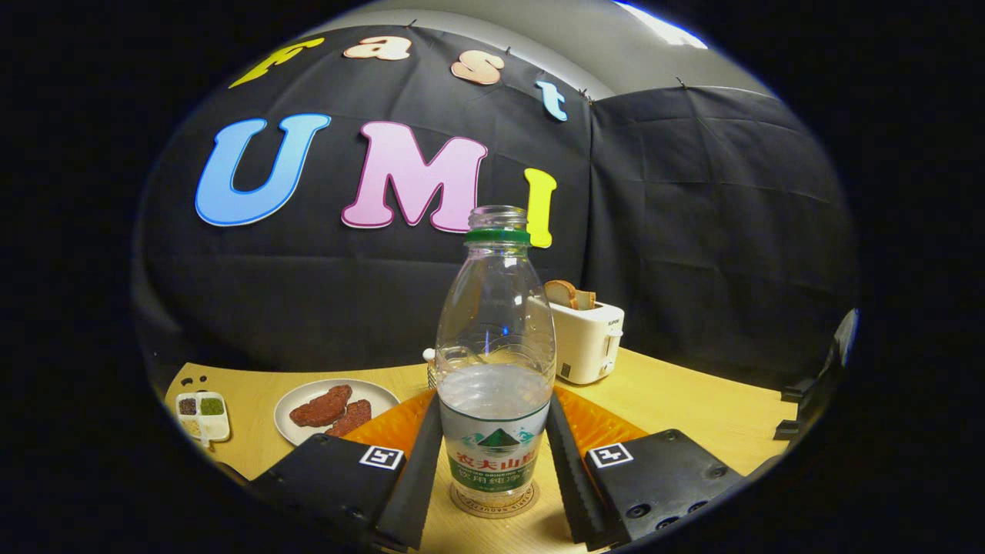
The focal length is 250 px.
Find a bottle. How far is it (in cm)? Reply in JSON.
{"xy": [496, 362], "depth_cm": 10.3}
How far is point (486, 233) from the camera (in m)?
0.109
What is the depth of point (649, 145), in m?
0.825
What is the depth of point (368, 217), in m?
0.456
